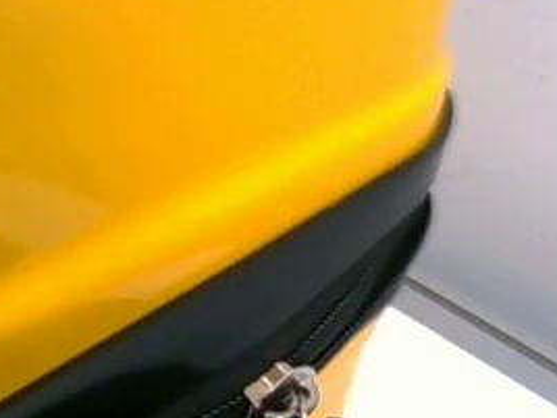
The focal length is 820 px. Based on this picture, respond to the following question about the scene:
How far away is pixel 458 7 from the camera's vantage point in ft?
1.197

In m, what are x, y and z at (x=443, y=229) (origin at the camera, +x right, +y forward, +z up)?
(0.081, 0.401, -0.011)

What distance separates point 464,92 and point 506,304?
4.03 inches

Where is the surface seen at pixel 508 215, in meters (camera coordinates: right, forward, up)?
(0.107, 0.377, -0.003)

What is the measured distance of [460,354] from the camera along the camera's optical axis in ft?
1.105

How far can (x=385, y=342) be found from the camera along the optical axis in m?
0.335

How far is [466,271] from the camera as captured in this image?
39.7cm

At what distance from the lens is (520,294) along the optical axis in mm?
383

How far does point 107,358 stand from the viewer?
102 mm

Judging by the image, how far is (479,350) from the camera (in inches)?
13.72

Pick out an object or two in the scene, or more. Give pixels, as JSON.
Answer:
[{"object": "zipper band", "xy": [352, 298]}]

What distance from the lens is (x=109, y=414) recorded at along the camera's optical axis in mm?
104
